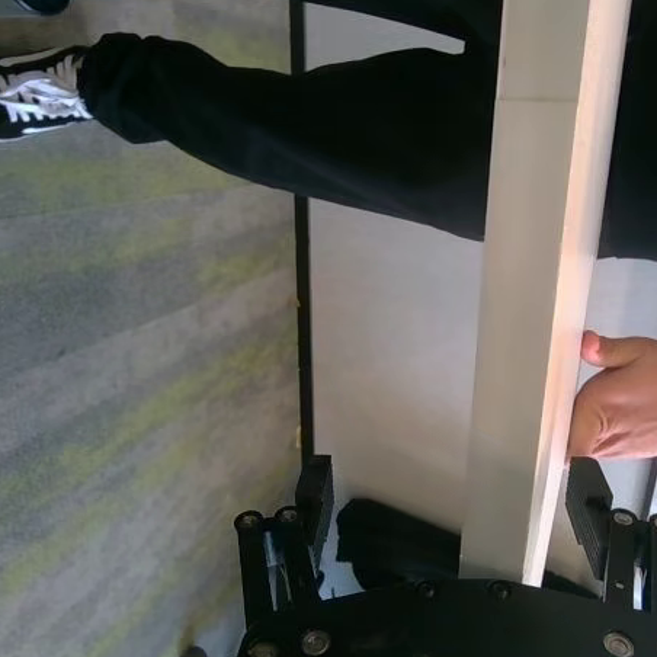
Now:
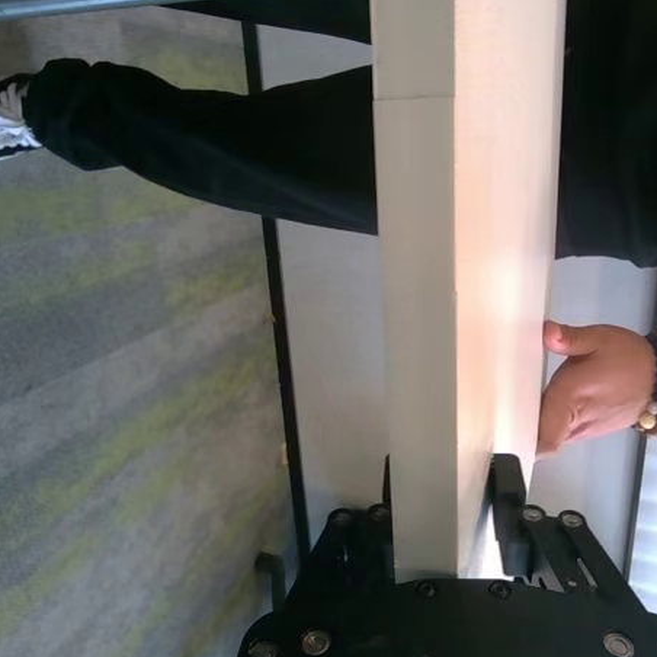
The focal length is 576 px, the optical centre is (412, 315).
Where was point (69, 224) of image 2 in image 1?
[110, 196]
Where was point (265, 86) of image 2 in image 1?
[308, 67]
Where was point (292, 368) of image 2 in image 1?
[313, 354]
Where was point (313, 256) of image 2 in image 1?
[343, 244]
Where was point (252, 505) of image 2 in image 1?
[264, 485]
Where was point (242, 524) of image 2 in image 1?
[253, 502]
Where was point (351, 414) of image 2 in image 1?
[367, 404]
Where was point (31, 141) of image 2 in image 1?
[82, 113]
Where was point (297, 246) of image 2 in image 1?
[328, 233]
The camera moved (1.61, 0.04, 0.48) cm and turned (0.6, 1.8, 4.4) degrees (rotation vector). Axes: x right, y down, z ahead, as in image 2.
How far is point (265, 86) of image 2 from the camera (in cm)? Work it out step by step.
Match in image 1: (308, 67)
Lens distortion: small
Without the rotation = (308, 67) rotated by (-0.6, -1.8, -4.4) degrees = (271, 82)
Disparity in x = 271 − 265 = 6 px, too small to triangulate
Estimated depth ≈ 141.2 cm
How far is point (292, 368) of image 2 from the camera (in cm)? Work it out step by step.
Match in image 1: (313, 354)
Lens distortion: small
Without the rotation = (313, 354) rotated by (-0.6, -1.8, -4.4) degrees = (298, 369)
Disparity in x = 298 − 292 = 6 px, too small to triangulate
Estimated depth ≈ 163.3 cm
